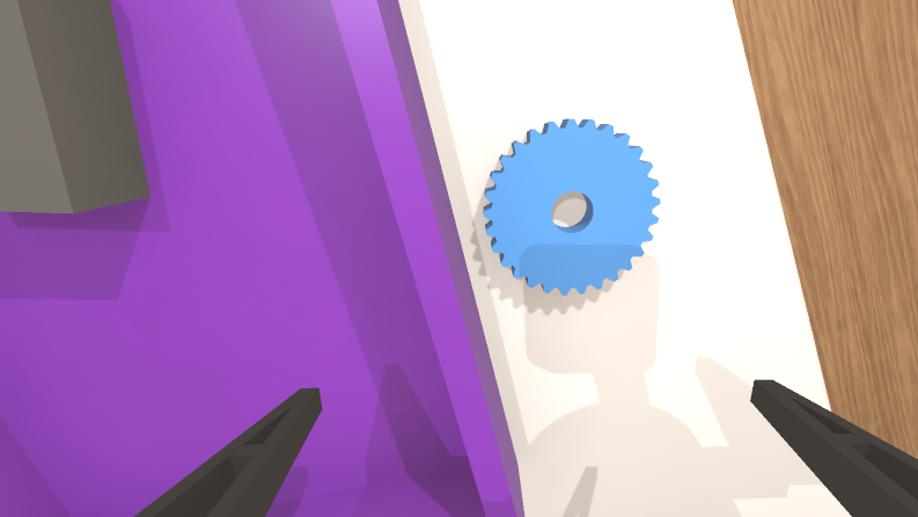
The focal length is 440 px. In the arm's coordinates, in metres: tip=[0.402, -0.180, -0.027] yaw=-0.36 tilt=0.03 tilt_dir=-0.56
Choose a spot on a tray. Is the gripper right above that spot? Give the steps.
Tray: pixel (258, 297)
Spot straight below the gripper: (516, 307)
Offset right in the image ≈ -0.080 m
Offset up in the image ≈ 0.007 m
Image right, in the arm's axes = (cos(yaw), sin(yaw)) = (cos(-0.36), sin(-0.36)) = (0.936, -0.352)
Image up, in the arm's axes = (-sin(yaw), cos(yaw)) = (0.352, 0.936)
Move = offset right × image right + offset up × image up = -0.080 × (0.936, -0.352) + 0.007 × (0.352, 0.936) = (-0.072, 0.035) m
New position = tip + move = (0.402, -0.180) + (-0.072, 0.035) = (0.330, -0.145) m
Length of the move = √((-0.072)² + 0.035²) = 0.080 m
Lined up (within 0.02 m)? 0.080 ≥ 0.02, so no
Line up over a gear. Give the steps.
Gear: pixel (557, 174)
Spot straight below the gripper: (516, 307)
Offset right in the image ≈ 0.011 m
Offset up in the image ≈ 0.042 m
Image right, in the arm's axes = (cos(yaw), sin(yaw)) = (cos(-0.36), sin(-0.36)) = (0.936, -0.352)
Image up, in the arm's axes = (-sin(yaw), cos(yaw)) = (0.352, 0.936)
Move = offset right × image right + offset up × image up = 0.011 × (0.936, -0.352) + 0.042 × (0.352, 0.936) = (0.025, 0.035) m
New position = tip + move = (0.402, -0.180) + (0.025, 0.035) = (0.427, -0.145) m
Length of the move = √(0.025² + 0.035²) = 0.043 m
Already lined up (within 0.02 m)? 0.043 ≥ 0.02, so no
